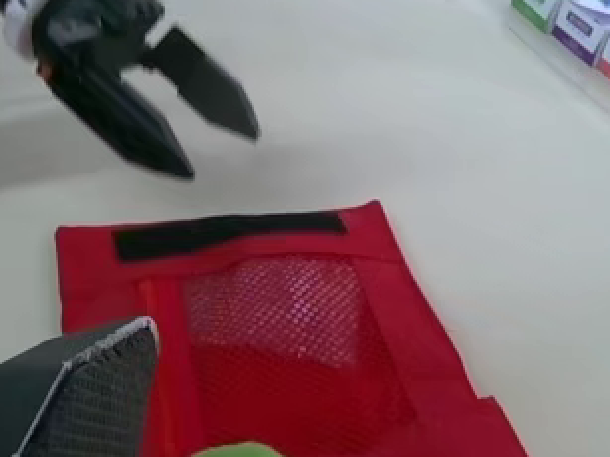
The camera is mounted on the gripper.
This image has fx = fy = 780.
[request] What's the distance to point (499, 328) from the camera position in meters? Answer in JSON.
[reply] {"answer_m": 0.39}
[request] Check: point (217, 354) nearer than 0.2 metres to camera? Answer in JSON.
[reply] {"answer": false}
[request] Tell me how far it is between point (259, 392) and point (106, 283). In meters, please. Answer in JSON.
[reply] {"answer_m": 0.10}
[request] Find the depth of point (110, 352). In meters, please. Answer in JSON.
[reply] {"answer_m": 0.09}
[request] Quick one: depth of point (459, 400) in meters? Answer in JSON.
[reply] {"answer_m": 0.34}
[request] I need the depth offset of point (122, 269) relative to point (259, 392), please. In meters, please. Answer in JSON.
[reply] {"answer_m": 0.06}
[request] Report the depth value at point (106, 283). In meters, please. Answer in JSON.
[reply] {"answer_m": 0.38}
